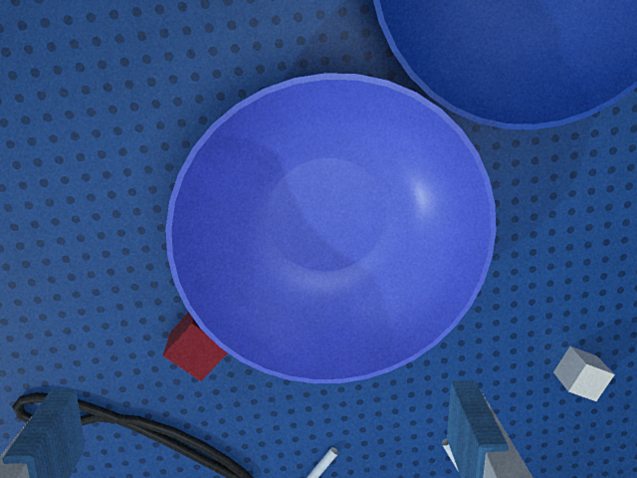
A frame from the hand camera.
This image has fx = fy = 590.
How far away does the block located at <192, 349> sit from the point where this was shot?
363 mm
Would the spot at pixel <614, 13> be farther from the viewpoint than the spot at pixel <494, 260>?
No
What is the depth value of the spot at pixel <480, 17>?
330 mm
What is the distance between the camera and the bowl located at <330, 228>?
369 mm
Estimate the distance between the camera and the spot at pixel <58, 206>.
355 mm
